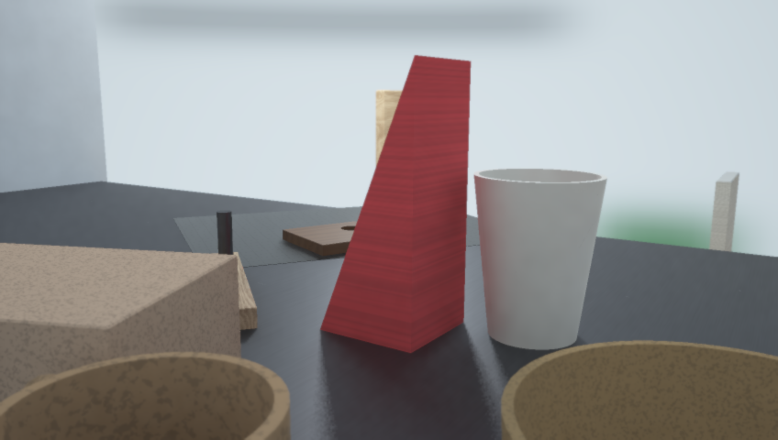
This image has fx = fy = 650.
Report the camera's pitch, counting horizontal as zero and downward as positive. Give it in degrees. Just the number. 11
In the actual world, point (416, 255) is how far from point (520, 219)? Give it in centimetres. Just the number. 6.1
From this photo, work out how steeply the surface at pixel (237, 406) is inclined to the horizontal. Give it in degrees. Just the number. 90
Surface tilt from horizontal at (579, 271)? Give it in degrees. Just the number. 83
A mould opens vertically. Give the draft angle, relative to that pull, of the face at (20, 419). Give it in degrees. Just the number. 0
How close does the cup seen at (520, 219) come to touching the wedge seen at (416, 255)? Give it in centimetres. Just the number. 0.6
